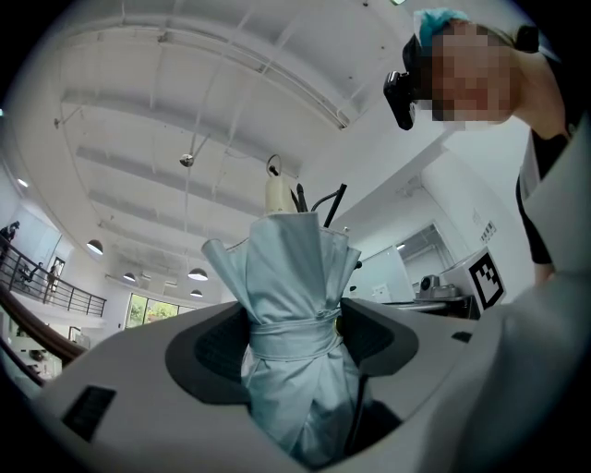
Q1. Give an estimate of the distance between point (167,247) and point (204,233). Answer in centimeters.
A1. about 180.1 cm

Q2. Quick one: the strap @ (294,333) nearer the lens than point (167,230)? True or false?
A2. true

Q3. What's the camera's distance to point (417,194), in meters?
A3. about 2.326 m

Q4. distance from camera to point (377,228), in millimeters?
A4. about 2998 mm

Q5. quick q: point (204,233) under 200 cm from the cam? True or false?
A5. false

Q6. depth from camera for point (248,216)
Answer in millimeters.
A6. about 3483 mm

